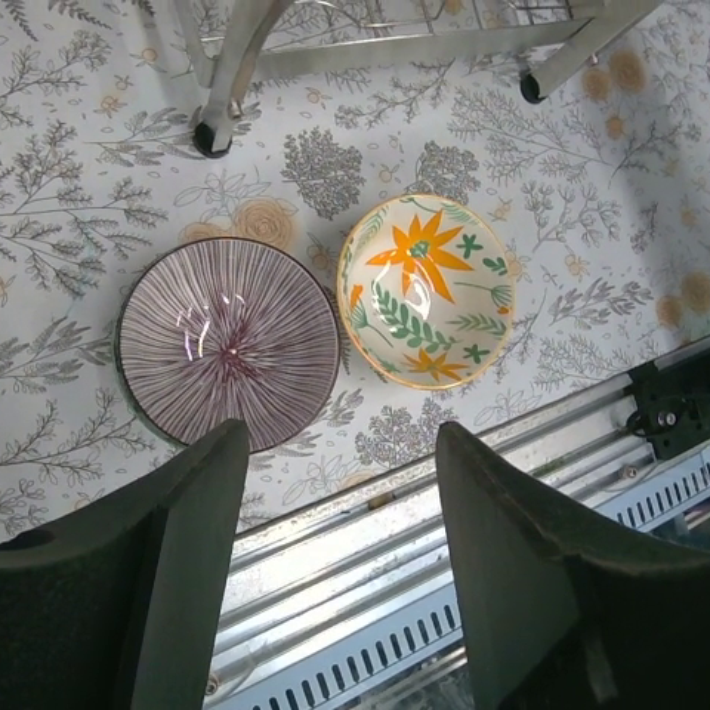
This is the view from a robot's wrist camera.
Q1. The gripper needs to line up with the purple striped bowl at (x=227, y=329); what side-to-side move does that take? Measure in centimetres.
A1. left 7.1

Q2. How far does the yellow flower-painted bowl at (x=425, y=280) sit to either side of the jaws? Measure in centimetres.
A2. right 5.4

